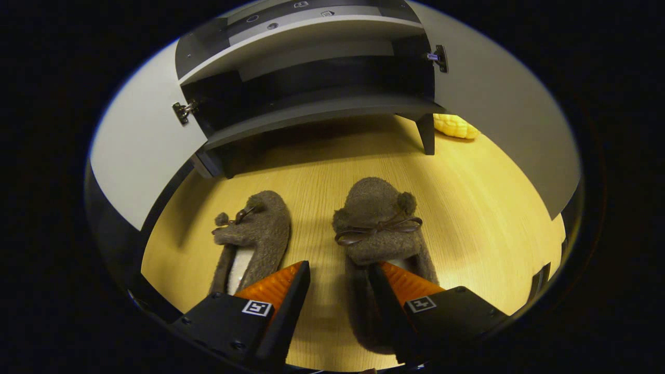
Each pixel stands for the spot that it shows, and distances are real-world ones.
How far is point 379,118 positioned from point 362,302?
0.513 metres

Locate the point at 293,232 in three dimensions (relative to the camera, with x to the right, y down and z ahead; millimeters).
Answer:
(-58, 67, 227)

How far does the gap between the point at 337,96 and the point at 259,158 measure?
263mm

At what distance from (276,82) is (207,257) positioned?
57.9cm

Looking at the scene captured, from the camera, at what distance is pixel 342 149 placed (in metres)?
0.360

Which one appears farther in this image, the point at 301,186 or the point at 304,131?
the point at 304,131

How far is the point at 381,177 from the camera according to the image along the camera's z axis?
0.278m

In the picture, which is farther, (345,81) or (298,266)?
(345,81)

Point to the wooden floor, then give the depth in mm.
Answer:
(467, 197), 210 mm

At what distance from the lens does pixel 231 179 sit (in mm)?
365

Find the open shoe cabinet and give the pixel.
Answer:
(311,111)

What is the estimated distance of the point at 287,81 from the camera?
1.367 ft

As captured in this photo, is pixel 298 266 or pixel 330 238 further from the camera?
pixel 330 238

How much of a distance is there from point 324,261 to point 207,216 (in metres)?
0.287

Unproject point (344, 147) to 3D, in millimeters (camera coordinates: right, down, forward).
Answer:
(24, -113, 365)

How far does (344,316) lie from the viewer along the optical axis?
0.441 ft

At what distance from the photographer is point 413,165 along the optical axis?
0.286 metres

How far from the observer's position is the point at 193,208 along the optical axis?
1.050 feet

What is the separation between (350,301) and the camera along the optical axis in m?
0.146
